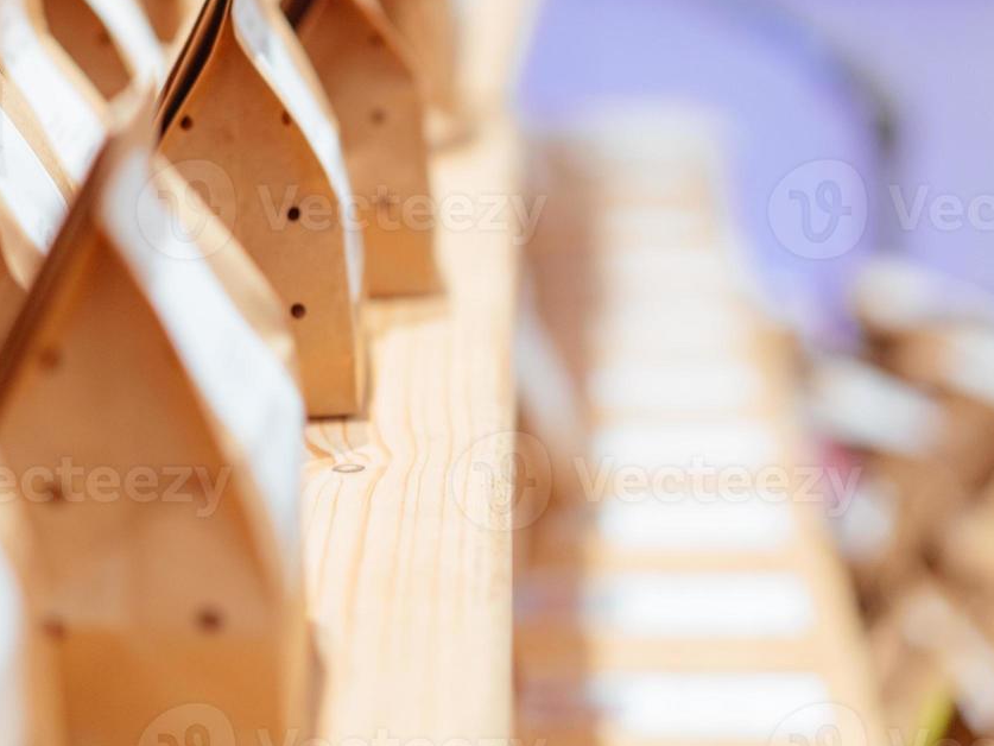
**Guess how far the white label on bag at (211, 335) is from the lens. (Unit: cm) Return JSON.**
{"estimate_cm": 71.1}

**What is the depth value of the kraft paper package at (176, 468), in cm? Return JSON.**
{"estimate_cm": 69.1}

